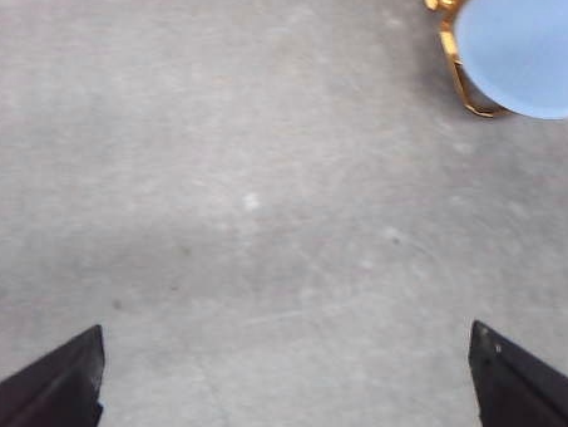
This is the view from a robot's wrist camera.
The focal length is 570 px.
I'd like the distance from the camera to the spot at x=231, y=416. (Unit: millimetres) 274 mm, roughly.
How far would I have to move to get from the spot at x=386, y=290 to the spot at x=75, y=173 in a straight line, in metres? The distance is about 0.175 m.
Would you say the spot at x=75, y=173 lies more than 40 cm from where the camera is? no
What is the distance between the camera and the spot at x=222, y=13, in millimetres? It's 342 mm away.
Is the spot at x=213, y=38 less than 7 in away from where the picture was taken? no
